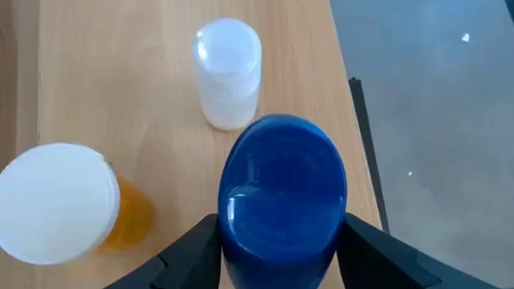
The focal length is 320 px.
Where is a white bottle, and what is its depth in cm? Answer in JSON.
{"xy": [227, 73], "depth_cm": 13.5}
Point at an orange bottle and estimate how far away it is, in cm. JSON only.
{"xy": [66, 208], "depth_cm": 11.3}
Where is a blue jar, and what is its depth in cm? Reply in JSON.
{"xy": [281, 223], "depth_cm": 9.1}
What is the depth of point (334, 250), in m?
0.095
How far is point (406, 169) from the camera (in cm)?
126.2
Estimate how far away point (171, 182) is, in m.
0.185
